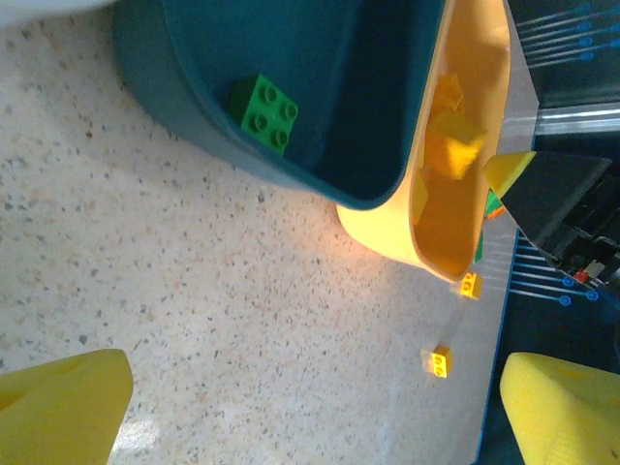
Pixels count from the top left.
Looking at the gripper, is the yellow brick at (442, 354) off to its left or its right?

right

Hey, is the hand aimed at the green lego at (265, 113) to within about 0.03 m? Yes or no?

no

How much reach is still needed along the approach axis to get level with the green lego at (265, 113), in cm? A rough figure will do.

around 13 cm

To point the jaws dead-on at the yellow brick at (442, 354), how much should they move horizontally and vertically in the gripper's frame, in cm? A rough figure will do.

right: 16 cm, then down: 27 cm

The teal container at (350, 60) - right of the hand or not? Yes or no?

yes

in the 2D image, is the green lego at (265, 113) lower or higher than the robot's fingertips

higher

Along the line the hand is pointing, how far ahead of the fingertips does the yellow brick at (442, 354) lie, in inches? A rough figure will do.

around 11 in

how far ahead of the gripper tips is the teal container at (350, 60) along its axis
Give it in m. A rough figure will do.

around 0.22 m

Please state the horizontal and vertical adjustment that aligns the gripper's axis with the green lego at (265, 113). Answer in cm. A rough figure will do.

left: 3 cm, then up: 4 cm

